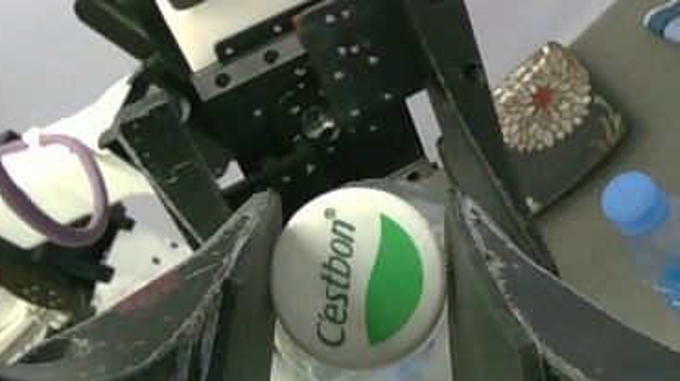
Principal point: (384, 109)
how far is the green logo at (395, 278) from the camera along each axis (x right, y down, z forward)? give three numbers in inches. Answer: (0.1, 1.1, 4.8)
